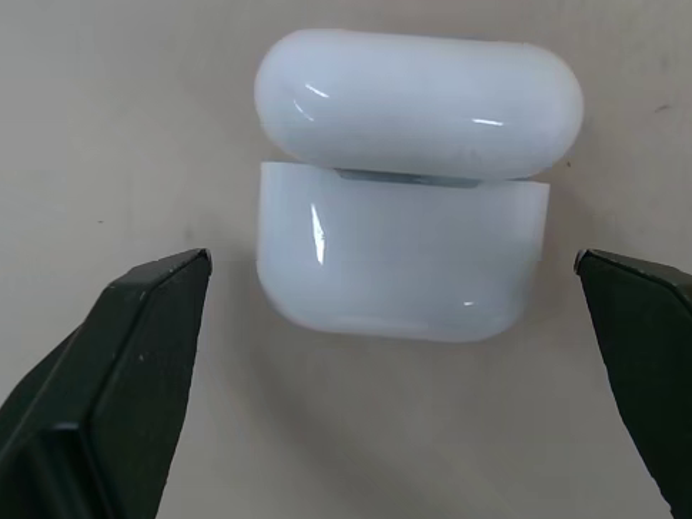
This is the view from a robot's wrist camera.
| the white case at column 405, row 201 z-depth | 9 cm |
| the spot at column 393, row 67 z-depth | 8 cm |
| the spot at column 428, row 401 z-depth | 11 cm |
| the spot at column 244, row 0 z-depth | 11 cm |
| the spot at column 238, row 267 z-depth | 11 cm |
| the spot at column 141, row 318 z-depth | 7 cm |
